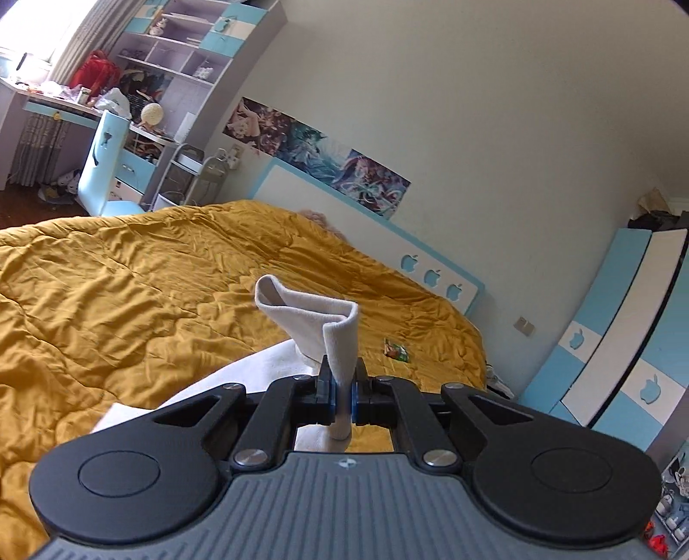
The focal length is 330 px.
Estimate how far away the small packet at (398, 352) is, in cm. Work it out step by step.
Real size ≈ 10.0 cm
Edge pixels: (384, 346), (408, 357)
Size in the image = √((408 - 384)² + (357 - 346)²) = 26 px
Distance from the camera = focal length × real size / size in the image = 330 × 10.0 / 26 = 126.9 cm
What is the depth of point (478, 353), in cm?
157.7
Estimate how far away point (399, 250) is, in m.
1.942
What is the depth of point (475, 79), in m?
1.707
